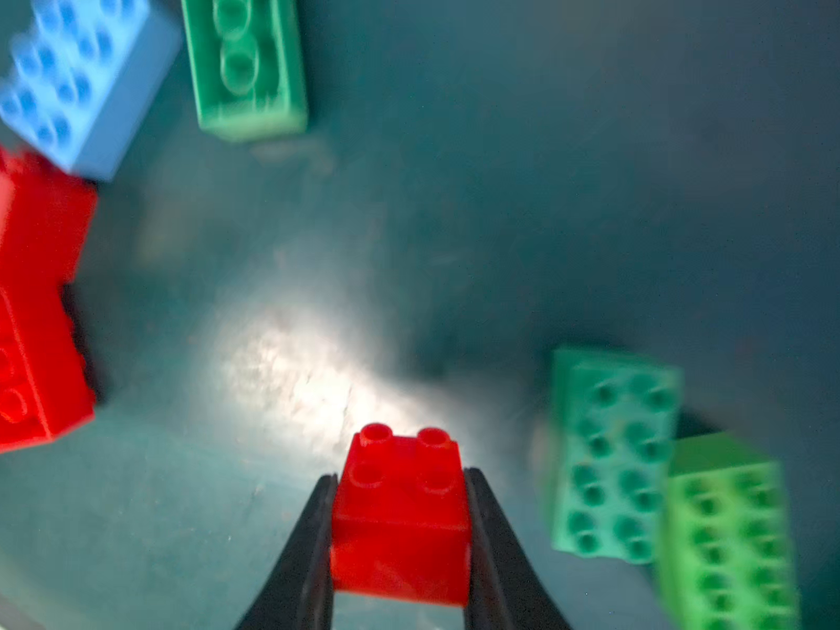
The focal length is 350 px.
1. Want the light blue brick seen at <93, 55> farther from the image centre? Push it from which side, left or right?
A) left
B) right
B
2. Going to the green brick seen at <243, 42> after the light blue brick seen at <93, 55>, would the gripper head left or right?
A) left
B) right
B
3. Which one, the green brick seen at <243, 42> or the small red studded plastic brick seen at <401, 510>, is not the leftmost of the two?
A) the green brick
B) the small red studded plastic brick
B
